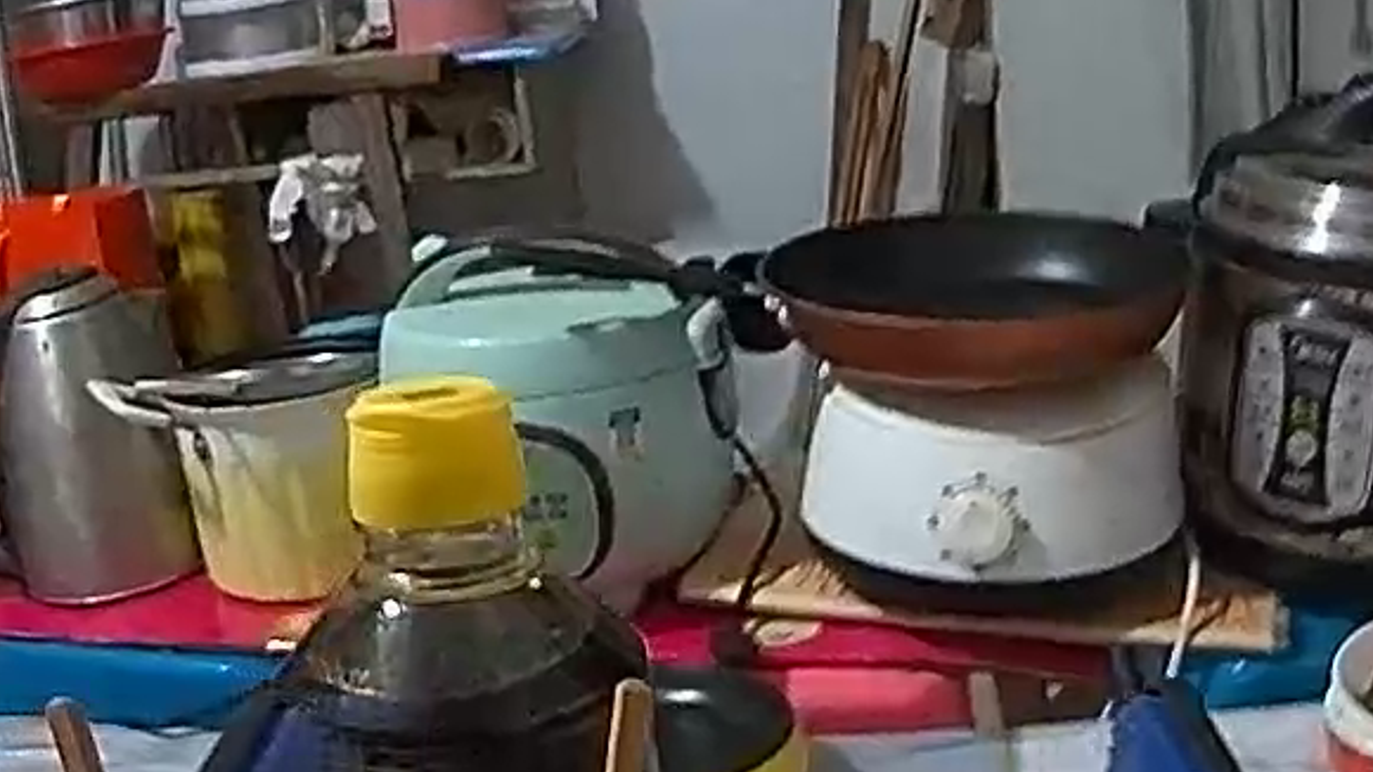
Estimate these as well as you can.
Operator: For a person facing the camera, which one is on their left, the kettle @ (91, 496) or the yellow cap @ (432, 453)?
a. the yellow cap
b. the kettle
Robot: a. the yellow cap
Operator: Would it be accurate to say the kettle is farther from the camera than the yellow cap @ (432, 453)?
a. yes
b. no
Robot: a. yes
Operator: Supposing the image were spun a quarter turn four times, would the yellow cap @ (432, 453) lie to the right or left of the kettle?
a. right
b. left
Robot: a. right
